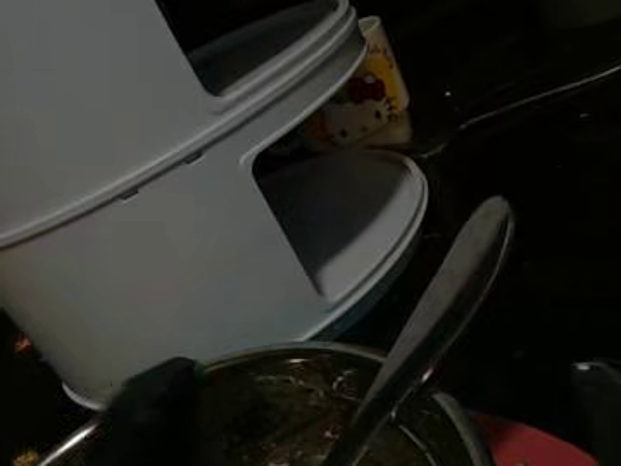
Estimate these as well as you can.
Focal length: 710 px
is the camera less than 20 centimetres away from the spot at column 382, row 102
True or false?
False.
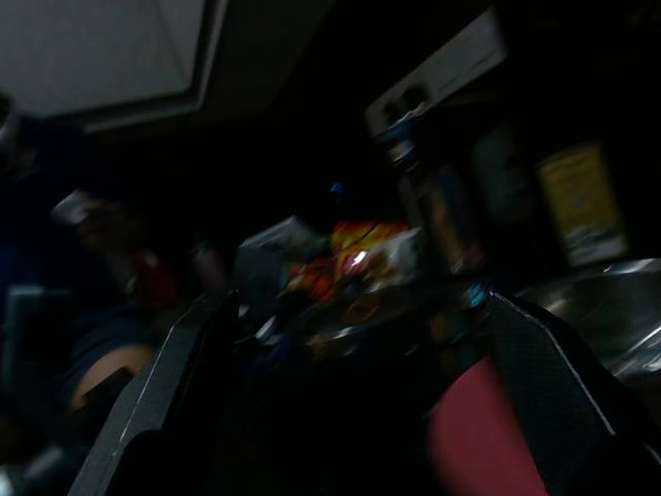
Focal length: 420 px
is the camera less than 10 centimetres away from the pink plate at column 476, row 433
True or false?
False.
